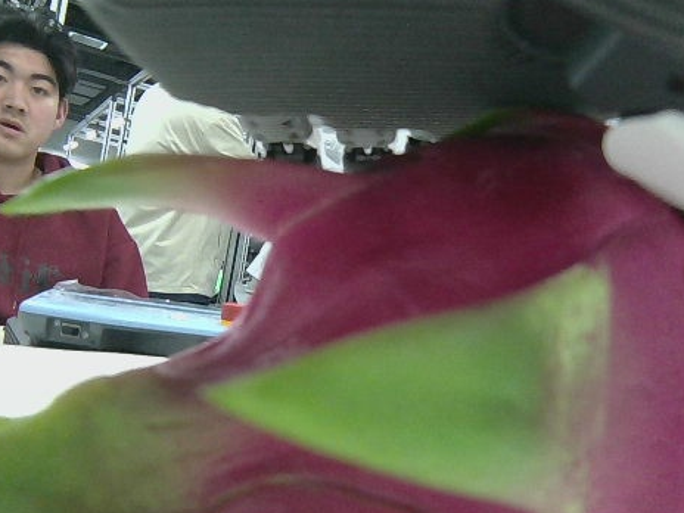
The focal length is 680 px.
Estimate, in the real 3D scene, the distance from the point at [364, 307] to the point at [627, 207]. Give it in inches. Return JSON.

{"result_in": 1.5}

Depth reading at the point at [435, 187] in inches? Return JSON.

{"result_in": 3.9}

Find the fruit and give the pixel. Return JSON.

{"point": [478, 429]}

